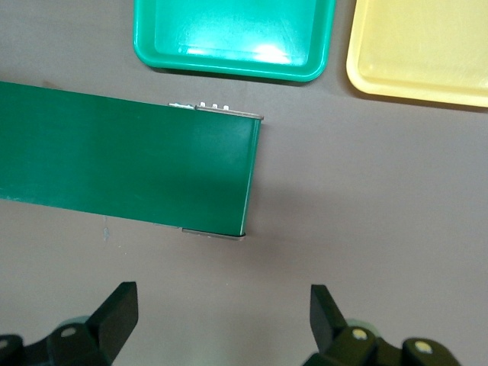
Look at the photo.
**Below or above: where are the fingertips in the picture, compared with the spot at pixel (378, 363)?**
above

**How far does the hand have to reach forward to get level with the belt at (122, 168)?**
8.2 in

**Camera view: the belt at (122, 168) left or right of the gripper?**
left

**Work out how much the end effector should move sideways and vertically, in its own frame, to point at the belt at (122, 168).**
left: 5.5 in, up: 2.2 in

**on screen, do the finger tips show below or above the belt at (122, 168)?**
below

